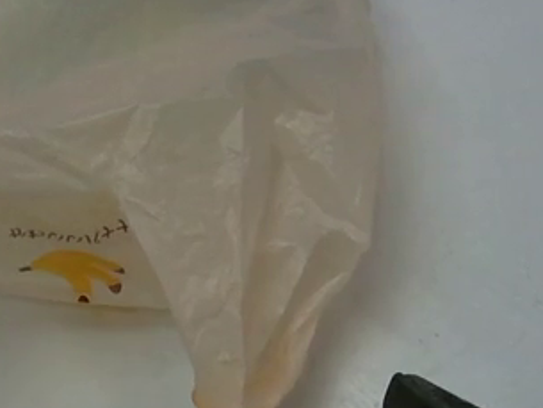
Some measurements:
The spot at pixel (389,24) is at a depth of 0.499 m.
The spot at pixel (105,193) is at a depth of 0.339 m.
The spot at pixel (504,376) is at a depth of 0.361 m.
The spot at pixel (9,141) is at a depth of 0.322 m.
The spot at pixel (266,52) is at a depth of 0.361 m.
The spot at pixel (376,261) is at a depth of 0.410 m.
